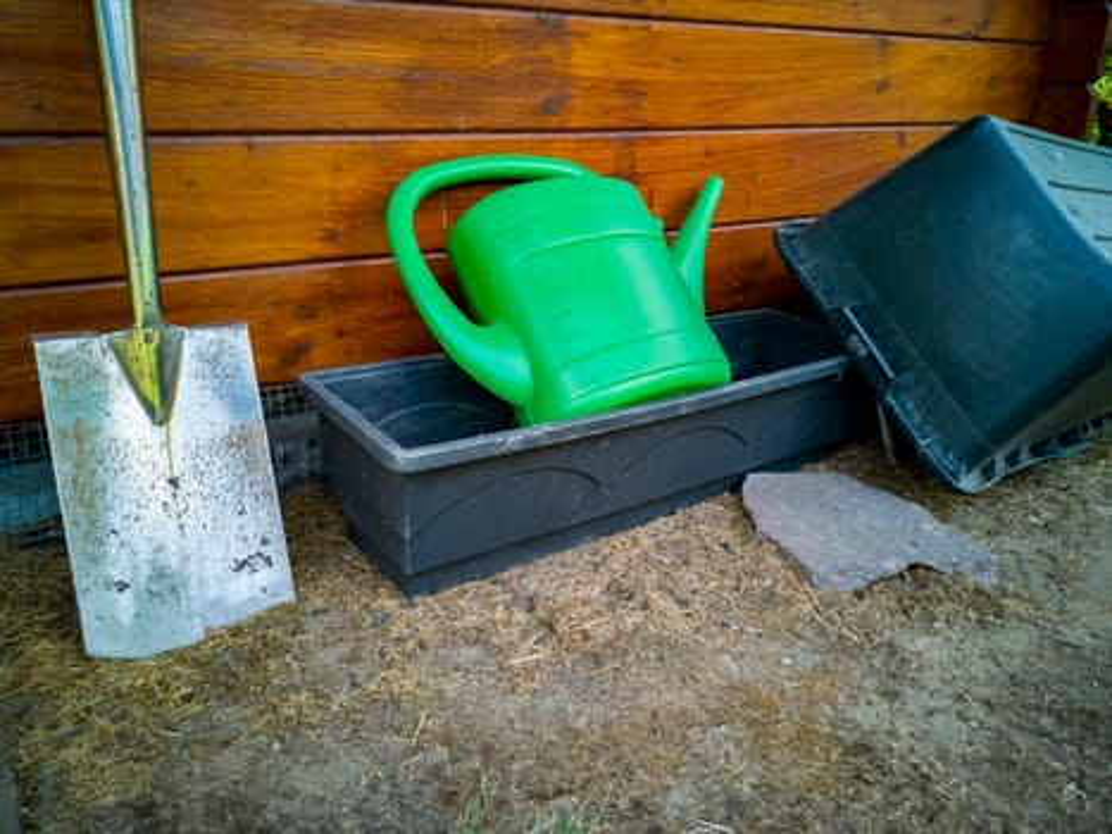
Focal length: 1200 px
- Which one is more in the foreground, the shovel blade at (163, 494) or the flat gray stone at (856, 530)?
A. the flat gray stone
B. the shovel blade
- B. the shovel blade
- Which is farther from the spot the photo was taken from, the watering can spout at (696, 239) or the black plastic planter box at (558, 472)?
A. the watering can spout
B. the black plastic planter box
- A. the watering can spout
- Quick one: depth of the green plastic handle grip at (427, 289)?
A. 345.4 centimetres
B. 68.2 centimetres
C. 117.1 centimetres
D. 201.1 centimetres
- C. 117.1 centimetres
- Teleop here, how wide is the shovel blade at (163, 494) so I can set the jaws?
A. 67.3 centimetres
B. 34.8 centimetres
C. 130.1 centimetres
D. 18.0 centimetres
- D. 18.0 centimetres
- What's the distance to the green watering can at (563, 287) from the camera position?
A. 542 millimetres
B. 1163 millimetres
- B. 1163 millimetres
